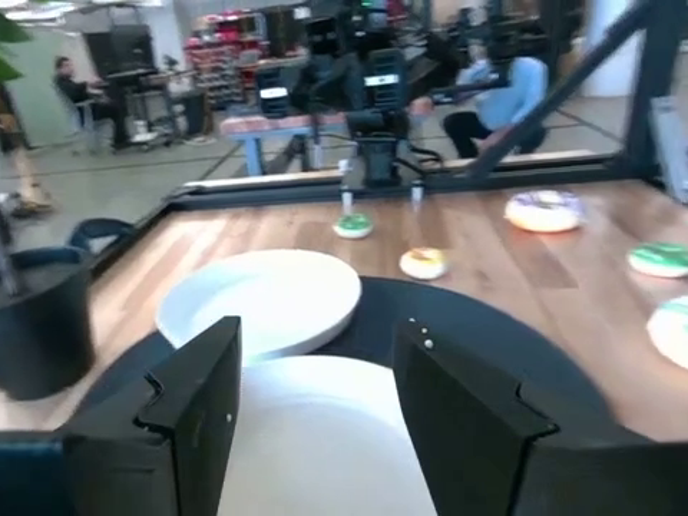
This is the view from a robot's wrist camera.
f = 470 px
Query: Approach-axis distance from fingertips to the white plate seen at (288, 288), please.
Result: About 35.9 cm.
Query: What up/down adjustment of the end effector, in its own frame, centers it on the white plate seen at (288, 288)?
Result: Down 14.0 cm.
